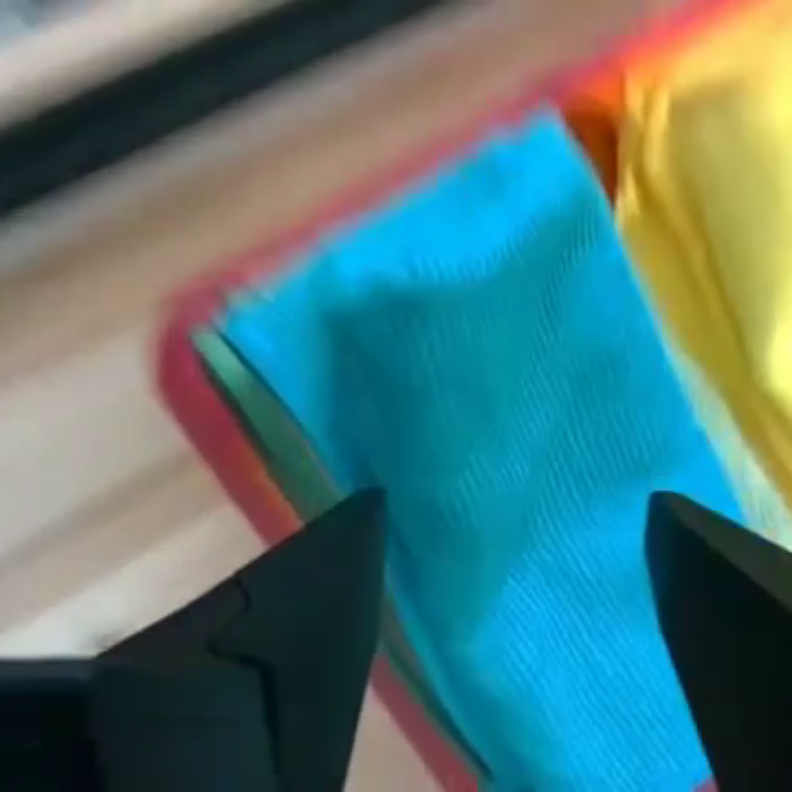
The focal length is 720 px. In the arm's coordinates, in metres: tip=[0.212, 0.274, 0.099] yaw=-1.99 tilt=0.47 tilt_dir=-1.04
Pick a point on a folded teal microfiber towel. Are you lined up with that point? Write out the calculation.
Folded teal microfiber towel: pixel (460, 419)
Going straight down, the gripper lands at: (453, 497)
Gap right in the image: about 0.001 m
Gap up in the image: about 0.017 m
Image right, in the arm's axes = (cos(yaw), sin(yaw)) = (cos(-1.99), sin(-1.99)) = (-0.407, -0.913)
Image up, in the arm's axes = (-sin(yaw), cos(yaw)) = (0.913, -0.407)
Move = gap right * image right + gap up * image up = 0.001 * (-0.407, -0.913) + 0.017 * (0.913, -0.407) = (0.015, -0.008) m
Target = tip + move = (0.212, 0.274) + (0.015, -0.008) = (0.227, 0.266) m
Distance to move = sqrt(0.015^2 + (-0.008)^2) = 0.017 m
Lined up (within 0.02 m)? 0.017 < 0.02, so yes
